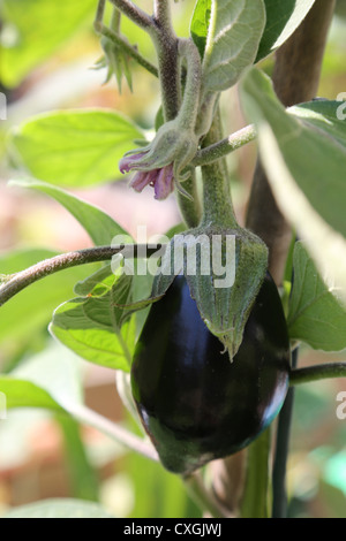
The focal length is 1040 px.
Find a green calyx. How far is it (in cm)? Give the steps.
Pixel: (217, 276)
Edges: (195, 228), (241, 341)
Size in the image = √((241 − 195)² + (341 − 228)²) = 122 px
True size ≈ 5.7 cm
Depth = focal length × true size ÷ size in the image = 1040 × 5.7 ÷ 122 = 48.6 cm
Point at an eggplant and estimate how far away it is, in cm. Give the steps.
Pixel: (207, 379)
Edges: (163, 464), (266, 273)
Size in the image = √((266 − 163)² + (464 − 273)²) = 217 px
True size ≈ 10.5 cm
Depth = focal length × true size ÷ size in the image = 1040 × 10.5 ÷ 217 = 50.3 cm
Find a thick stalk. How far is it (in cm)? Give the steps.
Pixel: (217, 185)
Edges: (217, 112), (219, 225)
Size in the image = √((219 − 217)² + (225 − 112)²) = 113 px
True size ≈ 5.6 cm
Depth = focal length × true size ÷ size in the image = 1040 × 5.6 ÷ 113 = 51.5 cm
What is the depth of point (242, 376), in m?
0.49
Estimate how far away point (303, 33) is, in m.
0.60
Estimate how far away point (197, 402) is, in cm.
49.7
